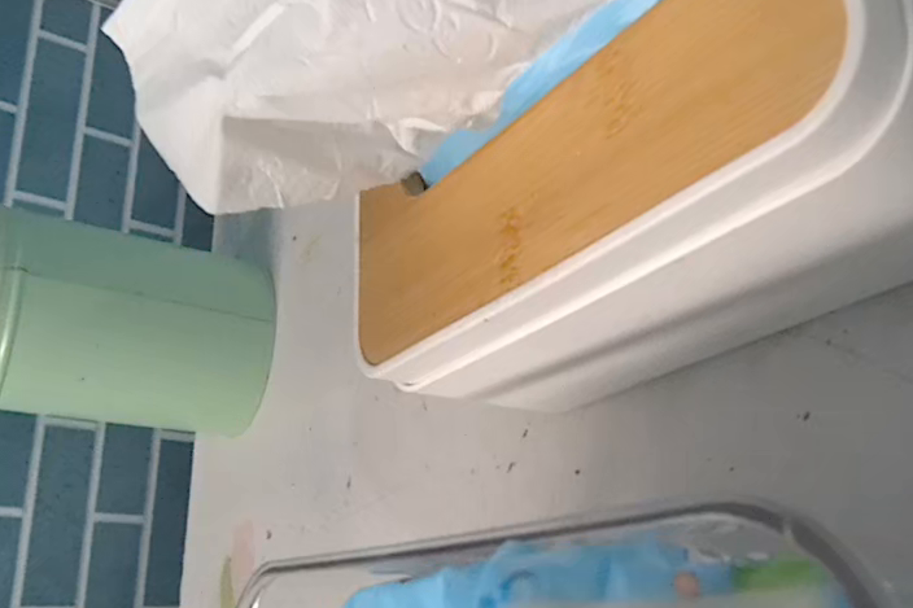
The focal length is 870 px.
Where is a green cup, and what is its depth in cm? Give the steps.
Pixel: (112, 326)
Endpoints: (96, 419), (132, 236)
Apparent size = √((132 - 96)² + (419 - 236)²) = 187 px
Actual size ≈ 9.8 cm
Depth = focal length × actual size / apparent size = 870 × 9.8 / 187 = 45.6 cm
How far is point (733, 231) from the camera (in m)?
0.174
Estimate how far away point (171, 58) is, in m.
0.217
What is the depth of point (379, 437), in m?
0.404
